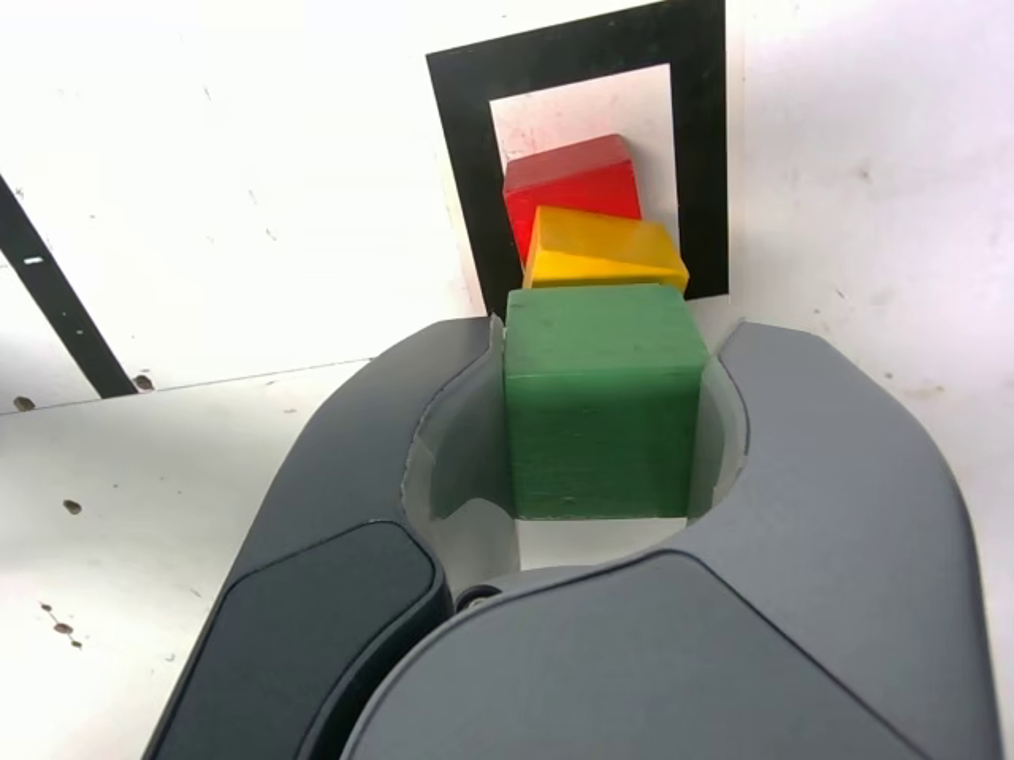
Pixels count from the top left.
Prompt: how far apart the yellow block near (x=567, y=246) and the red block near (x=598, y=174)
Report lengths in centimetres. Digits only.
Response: 3.6

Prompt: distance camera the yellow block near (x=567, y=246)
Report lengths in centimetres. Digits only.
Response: 16.2

